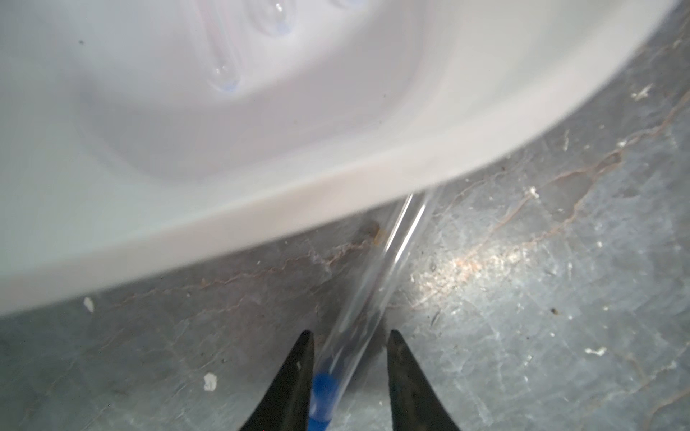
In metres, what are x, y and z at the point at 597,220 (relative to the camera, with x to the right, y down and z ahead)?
(0.098, 0.004, 0.095)

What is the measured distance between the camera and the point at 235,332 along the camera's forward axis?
10.1 cm

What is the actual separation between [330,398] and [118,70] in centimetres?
14.4

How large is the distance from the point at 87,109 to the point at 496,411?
19.7 cm

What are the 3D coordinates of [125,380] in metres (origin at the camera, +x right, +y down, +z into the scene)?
(-0.096, 0.069, 0.104)

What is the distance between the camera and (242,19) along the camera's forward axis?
0.084 meters

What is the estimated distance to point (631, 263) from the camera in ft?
0.317

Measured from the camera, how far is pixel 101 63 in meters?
0.086

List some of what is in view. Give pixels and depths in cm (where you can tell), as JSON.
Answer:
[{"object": "tray", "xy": [261, 209]}, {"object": "test tube", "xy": [377, 277], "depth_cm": 9.8}]

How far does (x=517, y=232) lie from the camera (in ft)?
0.313

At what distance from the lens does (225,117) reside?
87mm

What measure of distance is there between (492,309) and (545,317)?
0.023m

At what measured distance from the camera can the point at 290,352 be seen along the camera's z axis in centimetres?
8.1

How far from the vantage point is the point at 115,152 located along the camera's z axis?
3.51 inches

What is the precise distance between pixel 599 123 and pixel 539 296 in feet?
0.218
